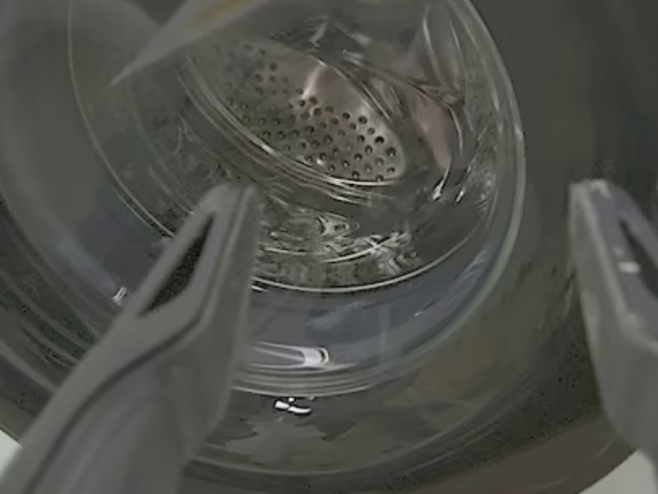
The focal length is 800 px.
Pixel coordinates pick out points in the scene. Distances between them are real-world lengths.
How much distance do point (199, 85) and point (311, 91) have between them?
0.07m

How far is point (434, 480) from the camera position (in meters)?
0.46

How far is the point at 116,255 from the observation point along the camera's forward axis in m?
0.51

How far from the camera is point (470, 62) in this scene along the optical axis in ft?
1.20

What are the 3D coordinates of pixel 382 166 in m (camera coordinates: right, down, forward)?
(0.030, -0.046, 0.446)

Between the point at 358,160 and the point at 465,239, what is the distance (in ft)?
0.25

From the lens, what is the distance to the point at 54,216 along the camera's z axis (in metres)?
0.49

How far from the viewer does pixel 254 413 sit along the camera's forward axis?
489 mm

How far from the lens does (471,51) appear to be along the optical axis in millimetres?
357

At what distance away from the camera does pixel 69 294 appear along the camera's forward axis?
0.50 m

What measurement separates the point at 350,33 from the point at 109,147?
0.17 meters

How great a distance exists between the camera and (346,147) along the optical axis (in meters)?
0.45

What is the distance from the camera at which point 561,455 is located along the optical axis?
41.6 cm

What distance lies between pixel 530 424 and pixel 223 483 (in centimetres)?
19.3

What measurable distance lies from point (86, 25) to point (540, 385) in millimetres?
308

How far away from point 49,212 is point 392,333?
0.21m

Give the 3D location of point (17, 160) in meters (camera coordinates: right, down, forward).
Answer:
(-0.179, -0.052, 0.475)

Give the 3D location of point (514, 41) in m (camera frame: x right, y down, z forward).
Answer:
(0.079, -0.088, 0.331)
